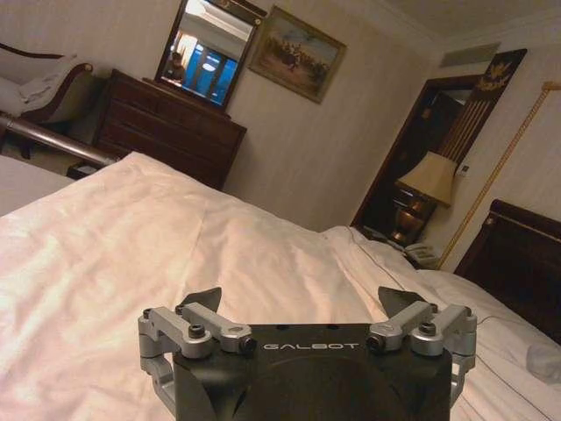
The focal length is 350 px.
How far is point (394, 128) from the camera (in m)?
3.647
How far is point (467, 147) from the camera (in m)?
2.591
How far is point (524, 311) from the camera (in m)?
1.778
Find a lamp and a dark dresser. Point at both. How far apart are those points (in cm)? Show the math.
Lamp: pixel (429, 180), depth ≈ 239.8 cm
Dark dresser: pixel (146, 118), depth ≈ 280.1 cm
Offset across the image ≈ 219.6 cm
Depth offset = 280.1 − 239.8 = 40.3 cm
Straight-line distance = √(offset across the image² + depth offset²) = √(219.6² + 40.3²) = 223.3 cm
